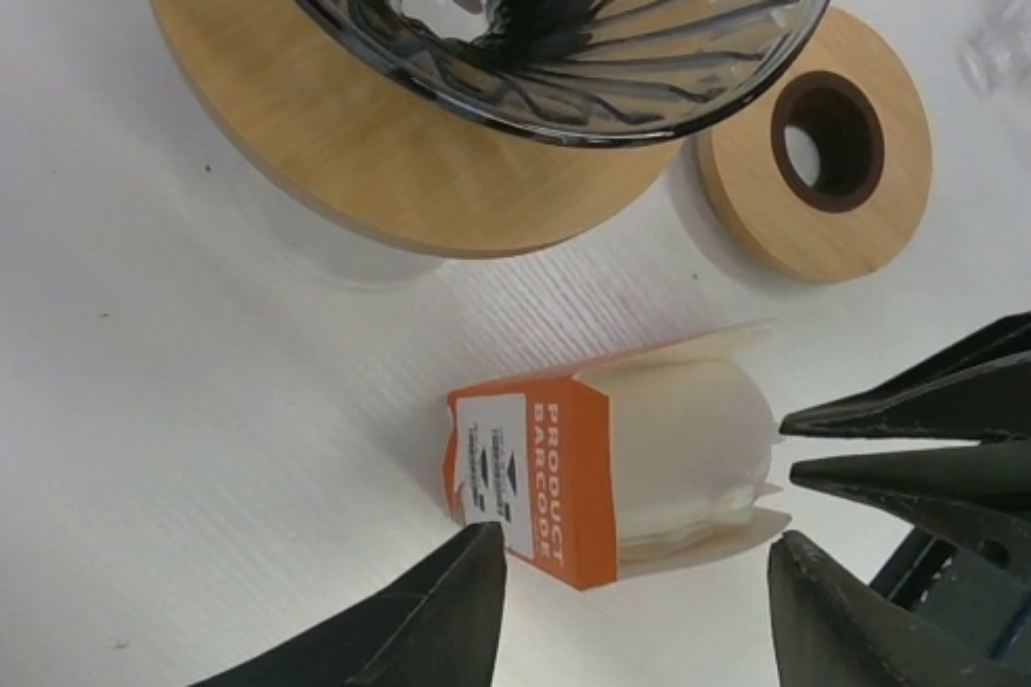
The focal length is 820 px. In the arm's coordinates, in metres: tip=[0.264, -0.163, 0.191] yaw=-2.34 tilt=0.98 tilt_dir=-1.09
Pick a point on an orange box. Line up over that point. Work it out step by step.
Orange box: at (543, 478)
Going straight down, the gripper lands at: (519, 529)
Offset right in the image ≈ 0.004 m
Offset up in the image ≈ 0.013 m
Image right, in the arm's axes = (cos(yaw), sin(yaw)) = (cos(-2.34), sin(-2.34)) = (-0.696, -0.718)
Image up, in the arm's axes = (-sin(yaw), cos(yaw)) = (0.718, -0.696)
Move = offset right · image right + offset up · image up = 0.004 · (-0.696, -0.718) + 0.013 · (0.718, -0.696) = (0.007, -0.012) m
Target = tip + move = (0.264, -0.163) + (0.007, -0.012) = (0.271, -0.175) m
Length of the move = √(0.007² + (-0.012)²) = 0.014 m
Lined up before moving (within 0.02 m)? 0.014 < 0.02, so yes
